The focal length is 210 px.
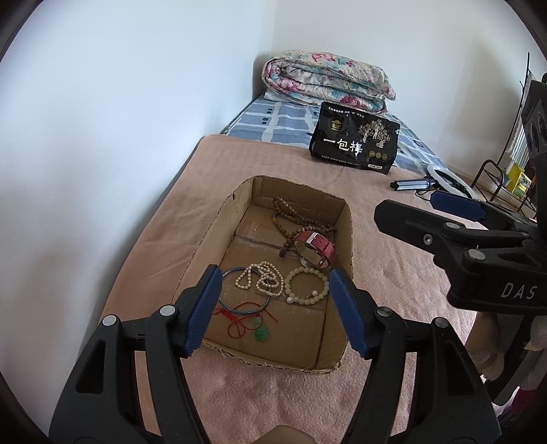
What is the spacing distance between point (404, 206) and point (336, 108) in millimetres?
456

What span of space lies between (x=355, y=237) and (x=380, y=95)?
988mm

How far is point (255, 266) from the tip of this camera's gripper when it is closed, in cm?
15.2

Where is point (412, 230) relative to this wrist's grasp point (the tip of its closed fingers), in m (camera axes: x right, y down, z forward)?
(0.067, -0.028, -0.045)

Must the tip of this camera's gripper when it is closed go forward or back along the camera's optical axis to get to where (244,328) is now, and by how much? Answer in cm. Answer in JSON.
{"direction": "forward", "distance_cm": 8.6}

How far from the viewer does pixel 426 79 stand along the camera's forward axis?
108.7 cm

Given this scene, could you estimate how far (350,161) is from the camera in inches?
20.14

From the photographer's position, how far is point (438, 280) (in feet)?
0.943

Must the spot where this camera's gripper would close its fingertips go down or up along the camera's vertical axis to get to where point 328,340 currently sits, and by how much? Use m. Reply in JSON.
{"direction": "down", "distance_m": 0.106}

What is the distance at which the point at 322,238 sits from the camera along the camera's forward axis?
25.9cm

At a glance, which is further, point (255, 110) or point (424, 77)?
point (424, 77)

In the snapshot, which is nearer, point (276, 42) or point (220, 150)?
point (220, 150)

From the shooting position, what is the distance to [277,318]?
23.2 centimetres

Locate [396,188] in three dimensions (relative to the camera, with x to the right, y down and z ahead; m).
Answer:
(0.316, -0.070, 0.476)

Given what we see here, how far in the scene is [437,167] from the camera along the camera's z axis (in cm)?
63.2

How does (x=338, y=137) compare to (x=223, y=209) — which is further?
(x=338, y=137)

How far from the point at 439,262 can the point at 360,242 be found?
0.286 m

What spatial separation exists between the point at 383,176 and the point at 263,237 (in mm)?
398

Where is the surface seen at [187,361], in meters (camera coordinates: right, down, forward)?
(-0.099, 0.169, 0.184)

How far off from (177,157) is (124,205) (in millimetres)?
188

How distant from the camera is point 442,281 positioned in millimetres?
285

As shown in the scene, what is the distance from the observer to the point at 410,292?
0.890 feet

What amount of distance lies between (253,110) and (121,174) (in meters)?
0.749

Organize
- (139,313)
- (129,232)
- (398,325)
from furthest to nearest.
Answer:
1. (129,232)
2. (139,313)
3. (398,325)

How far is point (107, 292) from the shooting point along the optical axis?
0.761ft

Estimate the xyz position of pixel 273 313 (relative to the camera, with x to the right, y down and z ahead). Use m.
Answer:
(0.000, 0.120, 0.236)

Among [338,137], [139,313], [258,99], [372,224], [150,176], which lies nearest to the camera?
[139,313]
